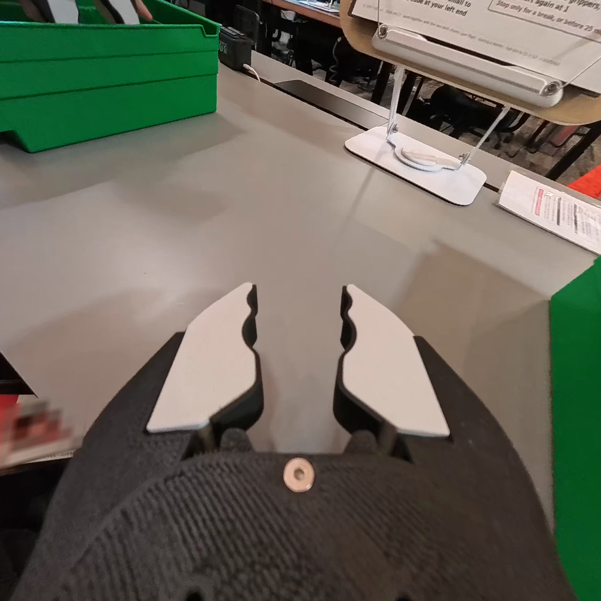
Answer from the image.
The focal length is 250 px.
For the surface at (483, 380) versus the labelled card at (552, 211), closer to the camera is the surface at (483, 380).
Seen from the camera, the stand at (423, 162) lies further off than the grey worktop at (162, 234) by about 0.175 m.
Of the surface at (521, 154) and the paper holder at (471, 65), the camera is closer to the paper holder at (471, 65).
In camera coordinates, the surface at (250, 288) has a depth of 0.121 m.
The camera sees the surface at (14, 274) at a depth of 0.190 m.
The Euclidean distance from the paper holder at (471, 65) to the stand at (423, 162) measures 0.148 m.
